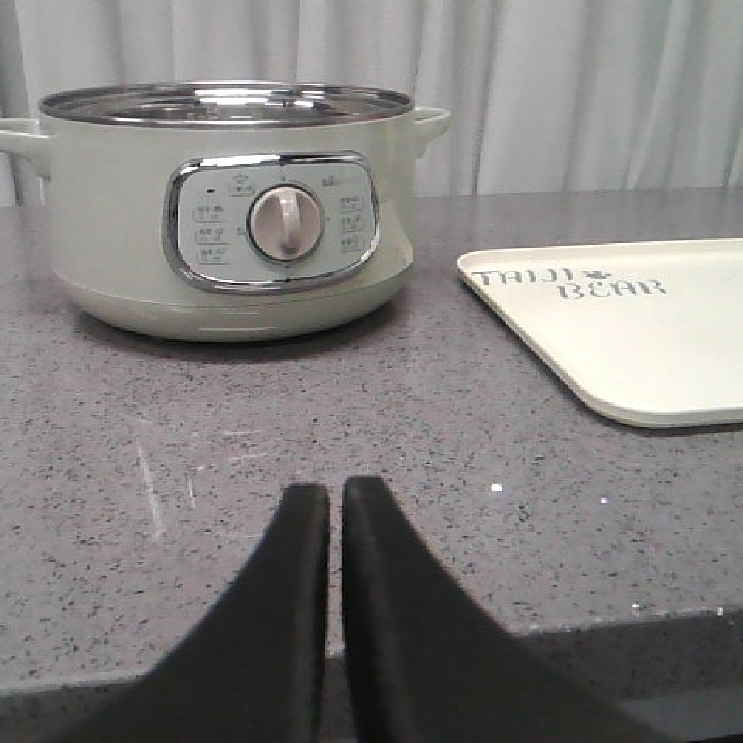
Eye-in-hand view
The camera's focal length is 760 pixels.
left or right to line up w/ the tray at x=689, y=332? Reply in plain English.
To line up with the tray at x=689, y=332, the gripper must shift right.
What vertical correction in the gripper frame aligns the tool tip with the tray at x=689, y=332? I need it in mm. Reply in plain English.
The up/down move of the end effector in its own frame that lines it up with the tray at x=689, y=332 is 101 millimetres down.
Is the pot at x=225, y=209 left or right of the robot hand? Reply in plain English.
To grasp the pot at x=225, y=209, the jaws have to slide left.
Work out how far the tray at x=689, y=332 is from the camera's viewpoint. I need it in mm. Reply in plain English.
The tray at x=689, y=332 has a depth from the camera of 481 millimetres.
